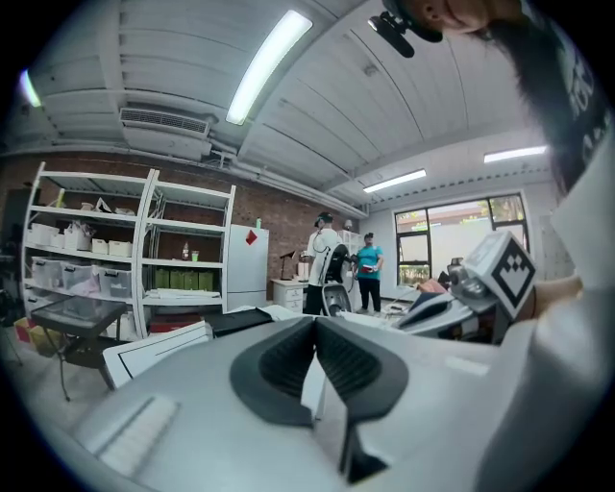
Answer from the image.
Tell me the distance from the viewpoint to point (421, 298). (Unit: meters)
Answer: 1.142m
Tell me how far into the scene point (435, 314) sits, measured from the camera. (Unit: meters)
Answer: 0.155m
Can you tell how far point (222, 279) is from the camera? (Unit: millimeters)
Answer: 1541mm
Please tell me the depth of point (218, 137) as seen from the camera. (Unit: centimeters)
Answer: 175.0cm
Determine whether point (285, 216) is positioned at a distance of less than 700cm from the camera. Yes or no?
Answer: Yes
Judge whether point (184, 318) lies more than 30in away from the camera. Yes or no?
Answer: Yes
